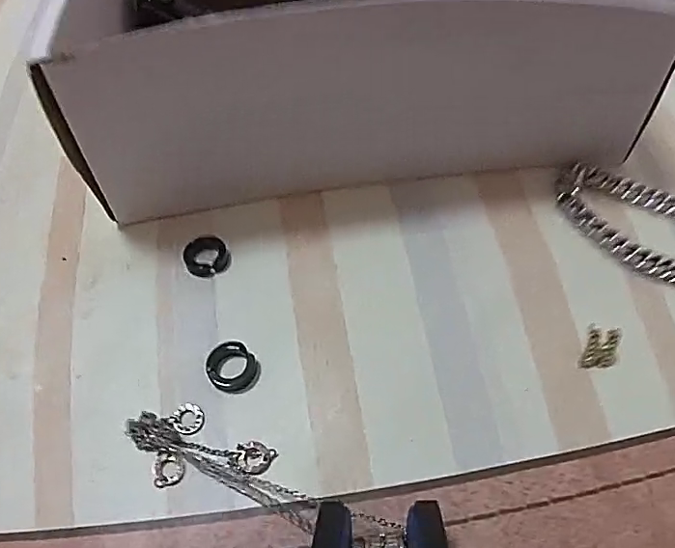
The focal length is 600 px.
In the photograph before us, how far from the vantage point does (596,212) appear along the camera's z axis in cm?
18.5

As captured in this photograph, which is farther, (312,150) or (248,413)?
(312,150)

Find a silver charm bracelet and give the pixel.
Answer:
[154, 432]

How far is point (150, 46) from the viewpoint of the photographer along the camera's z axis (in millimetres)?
130

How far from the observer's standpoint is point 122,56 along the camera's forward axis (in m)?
0.13

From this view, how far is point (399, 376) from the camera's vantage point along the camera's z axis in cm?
15.5

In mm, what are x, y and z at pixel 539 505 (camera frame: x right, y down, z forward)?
(51, 58, 136)

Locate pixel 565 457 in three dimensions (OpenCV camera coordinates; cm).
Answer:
(6.0, 4.7, 14.2)

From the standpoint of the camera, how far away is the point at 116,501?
0.14m

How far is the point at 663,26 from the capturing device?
141mm

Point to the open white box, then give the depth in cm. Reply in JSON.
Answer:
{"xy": [371, 115], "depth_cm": 16.4}

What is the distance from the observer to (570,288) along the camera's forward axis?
0.17 metres

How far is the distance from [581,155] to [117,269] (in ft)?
0.52

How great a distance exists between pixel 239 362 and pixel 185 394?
0.02m

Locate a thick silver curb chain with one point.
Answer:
(660, 240)

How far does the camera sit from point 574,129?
178 millimetres

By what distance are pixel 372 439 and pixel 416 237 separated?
0.06 m

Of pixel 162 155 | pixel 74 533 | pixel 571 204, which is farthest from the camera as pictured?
pixel 571 204

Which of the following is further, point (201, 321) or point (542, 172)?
point (542, 172)

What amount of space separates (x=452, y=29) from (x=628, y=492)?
129 millimetres
